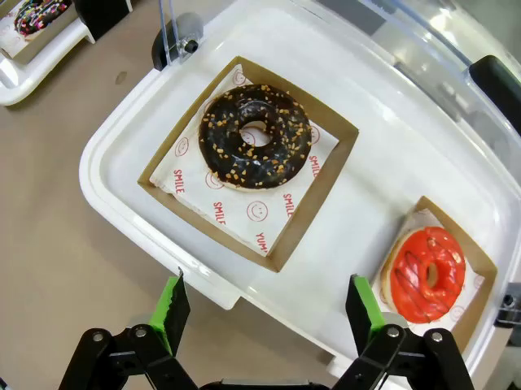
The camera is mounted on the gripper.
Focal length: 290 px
Before I do anything, I need to know how wide the chocolate donut at pixel (242, 166) is. Roughly is fine. Don't use digits.
Answer:
Ninety millimetres.
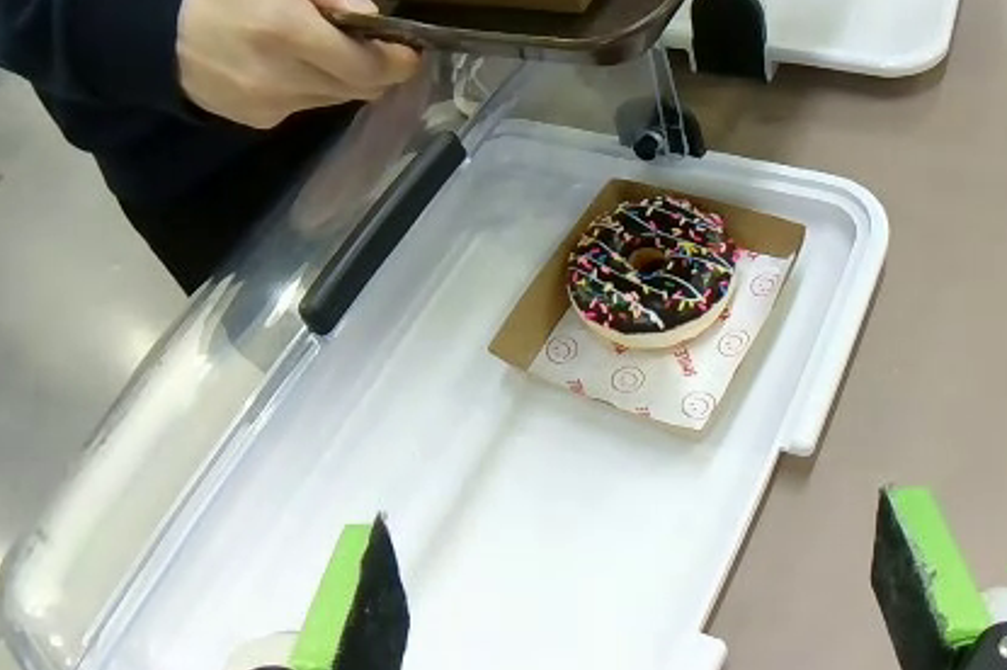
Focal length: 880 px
Before I do anything, I need to know how wide the sprinkled chocolate donut at pixel (651, 268) is. Roughly is fine. Don't use digits.
Answer:
Ninety-one millimetres.
